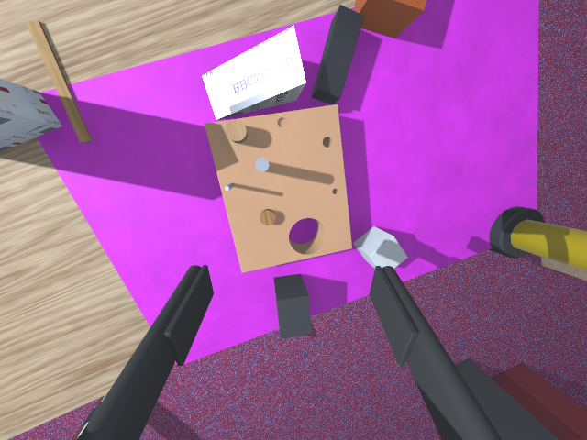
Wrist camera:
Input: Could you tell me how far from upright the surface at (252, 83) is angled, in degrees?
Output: approx. 60°
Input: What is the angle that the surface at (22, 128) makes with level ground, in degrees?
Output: approx. 90°
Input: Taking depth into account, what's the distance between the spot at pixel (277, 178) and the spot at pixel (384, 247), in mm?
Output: approx. 173 millimetres
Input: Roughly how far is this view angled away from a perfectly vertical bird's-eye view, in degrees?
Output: approx. 16°
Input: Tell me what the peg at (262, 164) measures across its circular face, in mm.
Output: approx. 12 millimetres
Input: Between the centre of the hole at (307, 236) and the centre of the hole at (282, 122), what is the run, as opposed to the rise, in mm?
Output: approx. 144 millimetres
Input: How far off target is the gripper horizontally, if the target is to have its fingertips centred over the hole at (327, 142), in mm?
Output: approx. 112 millimetres
